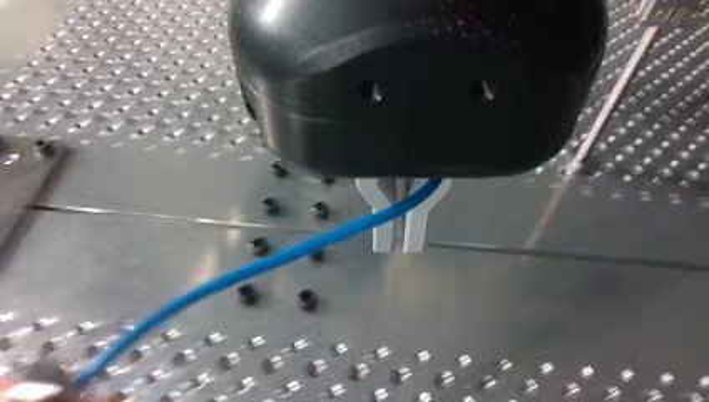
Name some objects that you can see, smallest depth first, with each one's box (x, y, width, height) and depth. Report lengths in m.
1. black bolt: [237, 285, 22, 22], 0.253 m
2. black bolt: [298, 290, 21, 22], 0.256 m
3. metal plate: [0, 213, 709, 187], 0.257 m
4. black bolt: [247, 238, 22, 18], 0.273 m
5. black bolt: [261, 198, 20, 18], 0.291 m
6. metal plate: [0, 137, 65, 113], 0.296 m
7. black bolt: [311, 201, 18, 18], 0.298 m
8. black bolt: [33, 139, 22, 17], 0.302 m
9. black bolt: [577, 161, 23, 15], 0.344 m

